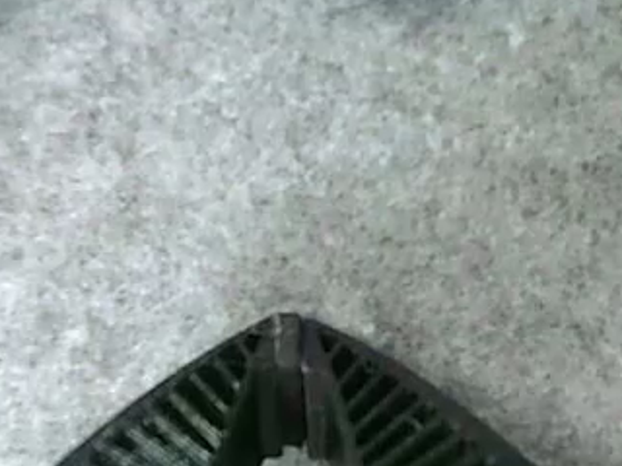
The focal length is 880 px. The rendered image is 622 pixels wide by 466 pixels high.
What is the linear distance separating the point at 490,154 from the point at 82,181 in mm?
56

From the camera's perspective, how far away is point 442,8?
117 millimetres

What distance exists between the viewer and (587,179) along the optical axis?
11.7 cm

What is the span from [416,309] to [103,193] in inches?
1.81

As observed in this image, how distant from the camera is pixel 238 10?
0.391 feet

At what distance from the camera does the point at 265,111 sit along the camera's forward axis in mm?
120

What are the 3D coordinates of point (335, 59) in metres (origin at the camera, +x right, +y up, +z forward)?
(0.003, 0.024, 0.119)

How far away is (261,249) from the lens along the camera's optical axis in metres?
0.12

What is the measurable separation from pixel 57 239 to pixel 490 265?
0.196ft

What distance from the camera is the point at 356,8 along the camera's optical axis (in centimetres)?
11.8

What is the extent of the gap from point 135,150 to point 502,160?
0.05 meters

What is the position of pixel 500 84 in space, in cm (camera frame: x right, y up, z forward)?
(2.5, 2.0, 11.7)

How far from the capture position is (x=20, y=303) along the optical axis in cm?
12.6

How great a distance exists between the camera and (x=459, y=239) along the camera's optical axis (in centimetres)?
12.0

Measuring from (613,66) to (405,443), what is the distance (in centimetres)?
5.7

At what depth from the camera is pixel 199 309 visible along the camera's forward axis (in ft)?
0.41

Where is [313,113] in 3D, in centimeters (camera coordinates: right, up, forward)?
(0.0, 1.6, 12.0)

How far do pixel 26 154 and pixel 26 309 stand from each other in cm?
2.2
